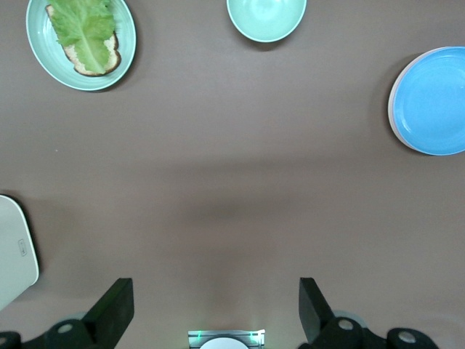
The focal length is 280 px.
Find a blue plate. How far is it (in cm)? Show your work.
Location: (426, 99)
Edge pixels: (426, 52), (426, 153)
Span in pixels = 153 - 52 = 101 px
Actual span ≈ 18.9 cm
Depth = focal length · actual span / span in pixels = 280 · 18.9 / 101 = 52.4 cm
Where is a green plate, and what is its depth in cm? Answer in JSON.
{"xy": [49, 52], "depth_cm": 53.4}
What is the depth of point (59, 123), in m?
0.58
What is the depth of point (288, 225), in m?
0.63
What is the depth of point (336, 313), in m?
0.69
